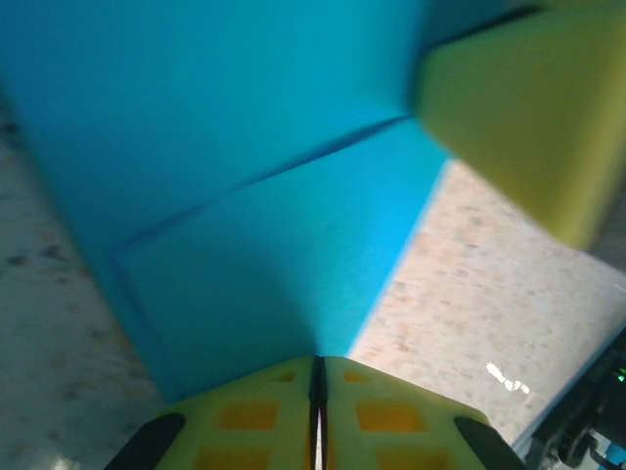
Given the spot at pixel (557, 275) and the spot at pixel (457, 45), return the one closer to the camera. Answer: The spot at pixel (457, 45).
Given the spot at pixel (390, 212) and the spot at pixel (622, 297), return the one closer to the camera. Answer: The spot at pixel (390, 212).
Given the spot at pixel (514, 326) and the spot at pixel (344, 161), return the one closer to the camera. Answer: The spot at pixel (344, 161).
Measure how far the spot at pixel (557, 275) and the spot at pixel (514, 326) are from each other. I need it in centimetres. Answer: 3.5 cm.
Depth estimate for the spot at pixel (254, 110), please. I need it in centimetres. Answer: 6.1 cm.
